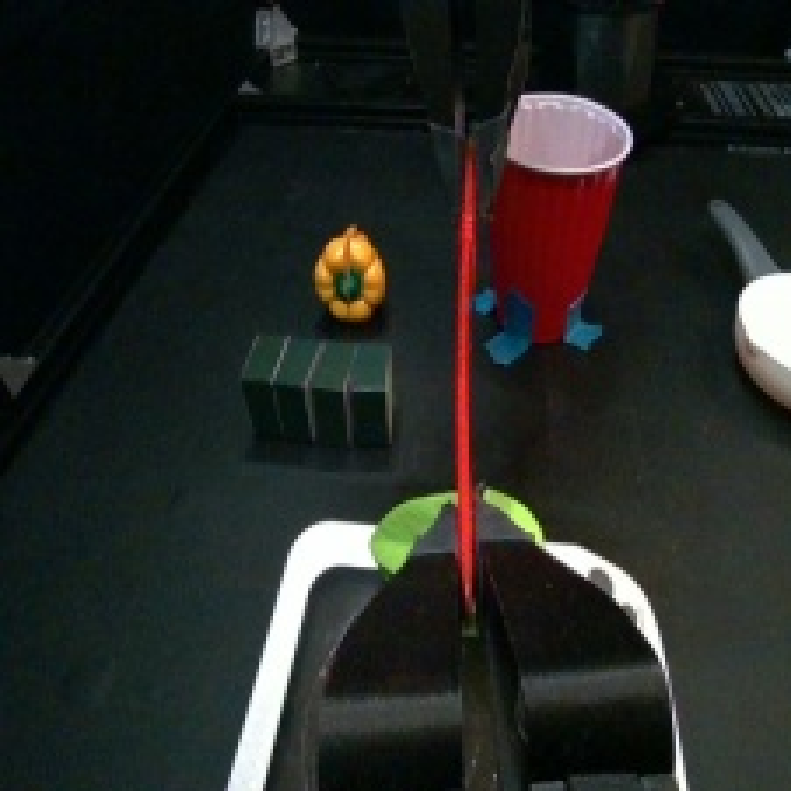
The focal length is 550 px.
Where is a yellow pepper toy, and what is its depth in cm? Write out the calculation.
Position in the image: (351, 274)
Edges: (316, 273), (383, 273)
Size in pixels = 383 - 316 = 67 px
Physical size ≈ 5.0 cm
Distance from the camera = focal length × physical size / size in pixels = 550 × 5.0 / 67 = 41.0 cm
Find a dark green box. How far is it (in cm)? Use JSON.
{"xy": [295, 365], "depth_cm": 33.9}
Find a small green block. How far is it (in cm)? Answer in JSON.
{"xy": [372, 369], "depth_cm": 33.7}
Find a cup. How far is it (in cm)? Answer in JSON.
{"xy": [554, 197], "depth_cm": 34.4}
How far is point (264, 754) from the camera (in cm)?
24.2
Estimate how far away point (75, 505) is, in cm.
32.2
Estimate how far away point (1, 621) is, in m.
0.282
